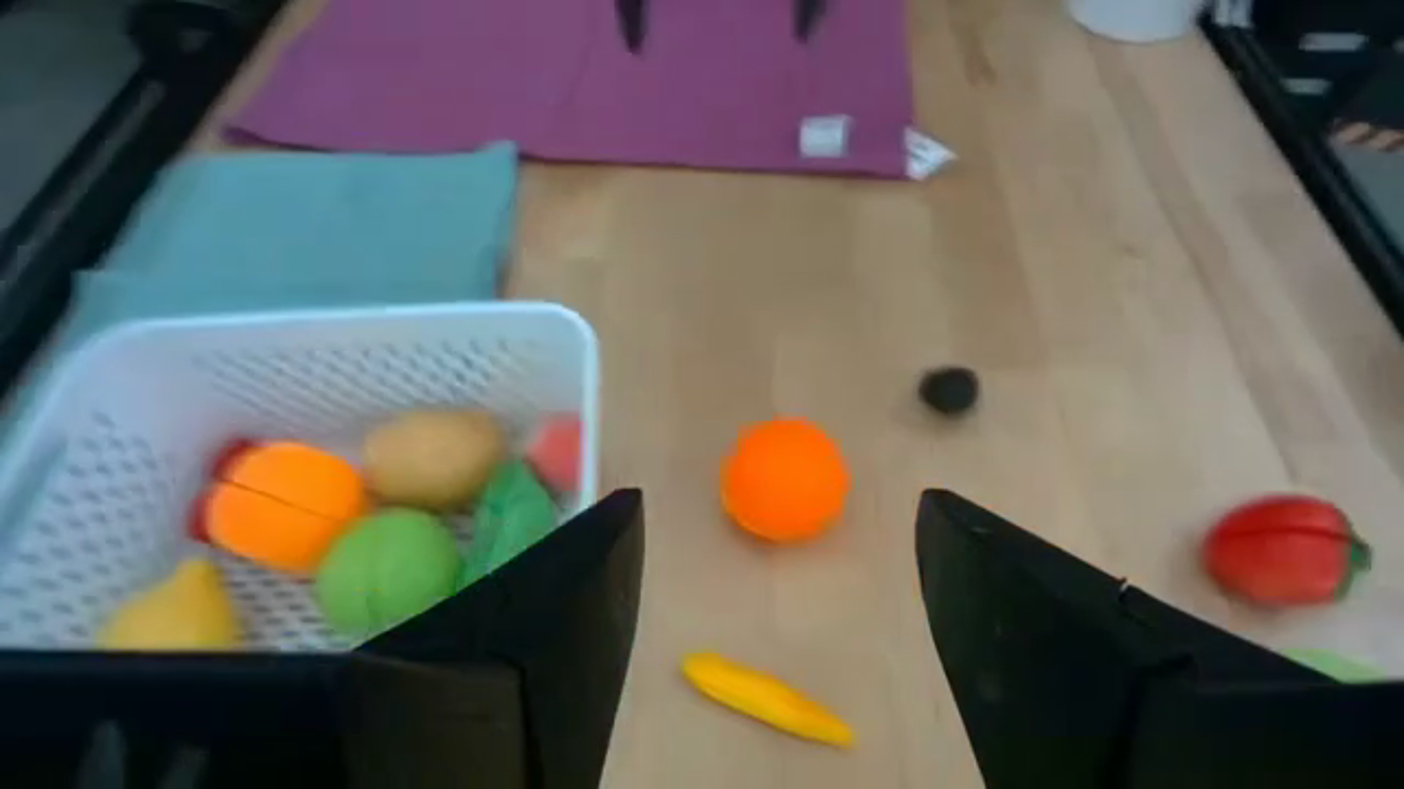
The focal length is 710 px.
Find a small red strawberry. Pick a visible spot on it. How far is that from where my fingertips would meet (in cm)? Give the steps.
Where the fingertips would meet: at (774, 526), depth ≈ 11.0 cm
Small red strawberry: at (1284, 549), depth ≈ 27.0 cm
Forward = object depth - fingertip depth = 27.0 - 11.0 = 16.0 cm
Right of the fingertips ≈ 21.2 cm
Down from the fingertips ≈ 3.8 cm
Straight-line distance = √(forward² + right² + down²) = √(16.0² + 21.2² + 3.8²) = 26.8 cm
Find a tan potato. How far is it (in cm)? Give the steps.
Location: (435, 450)
Opposite edges: (365, 460), (501, 460)
Apparent span = 501 - 365 = 136 px
True span ≈ 5.4 cm
Depth = focal length × true span / apparent span = 710 × 5.4 / 136 = 28.2 cm
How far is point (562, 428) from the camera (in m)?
0.308
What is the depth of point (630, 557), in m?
0.096
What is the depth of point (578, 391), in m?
0.297
